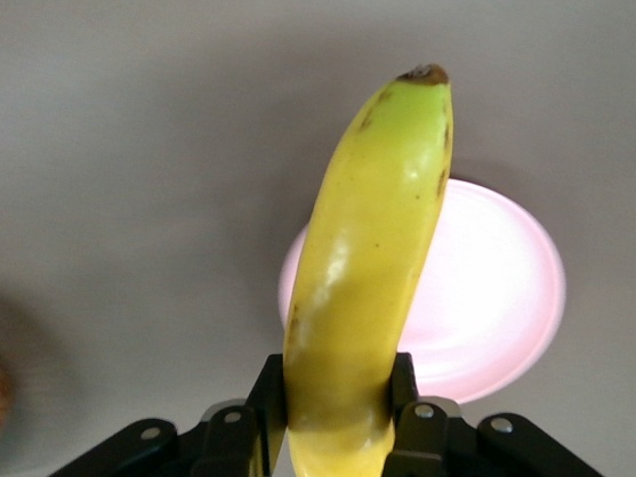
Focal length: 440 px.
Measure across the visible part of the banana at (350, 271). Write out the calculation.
True span ≈ 3.5 cm
Opposite edges: (300, 261), (416, 285)
Apparent span = sqrt((416 - 300)^2 + (285 - 261)^2) = 118 px
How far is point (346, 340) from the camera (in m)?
0.127
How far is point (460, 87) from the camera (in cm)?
27.7
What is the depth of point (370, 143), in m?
0.118
